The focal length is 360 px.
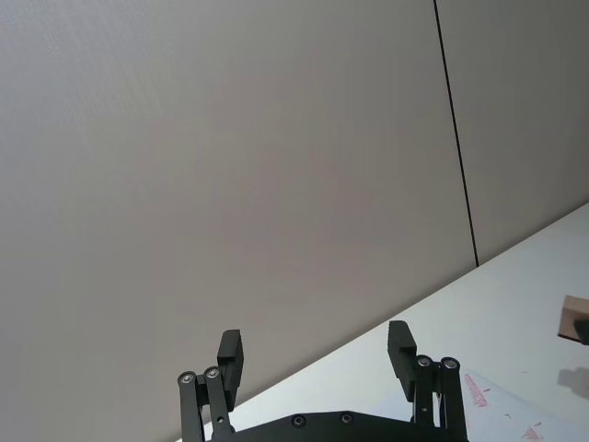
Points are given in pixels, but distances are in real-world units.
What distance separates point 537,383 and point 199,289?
33.2cm

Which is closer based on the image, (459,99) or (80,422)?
(80,422)

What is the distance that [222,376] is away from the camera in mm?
155

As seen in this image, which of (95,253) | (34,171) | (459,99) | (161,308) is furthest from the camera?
(459,99)

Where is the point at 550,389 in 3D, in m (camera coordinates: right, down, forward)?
(0.226, 0.155, 0.318)

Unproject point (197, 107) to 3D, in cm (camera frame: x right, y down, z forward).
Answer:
(-9.4, -10.3, 34.6)

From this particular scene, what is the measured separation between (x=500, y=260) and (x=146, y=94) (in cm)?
50.7

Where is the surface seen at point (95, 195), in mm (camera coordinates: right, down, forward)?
(-179, -18, 321)

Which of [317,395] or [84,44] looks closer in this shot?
[84,44]

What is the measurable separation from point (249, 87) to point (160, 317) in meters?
0.24

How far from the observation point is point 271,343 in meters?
0.41

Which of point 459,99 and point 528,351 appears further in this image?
point 459,99

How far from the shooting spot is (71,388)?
334 millimetres

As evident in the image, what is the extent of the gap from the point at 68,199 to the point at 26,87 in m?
0.09

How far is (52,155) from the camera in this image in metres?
0.30

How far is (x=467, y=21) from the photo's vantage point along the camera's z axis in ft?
1.52

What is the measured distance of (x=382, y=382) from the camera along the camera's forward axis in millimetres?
376

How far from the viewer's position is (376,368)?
0.40 m

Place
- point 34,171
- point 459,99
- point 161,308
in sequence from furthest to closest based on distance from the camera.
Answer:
point 459,99
point 161,308
point 34,171

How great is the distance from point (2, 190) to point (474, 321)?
1.606ft

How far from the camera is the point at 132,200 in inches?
13.15

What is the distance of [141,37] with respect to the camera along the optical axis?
0.32 metres
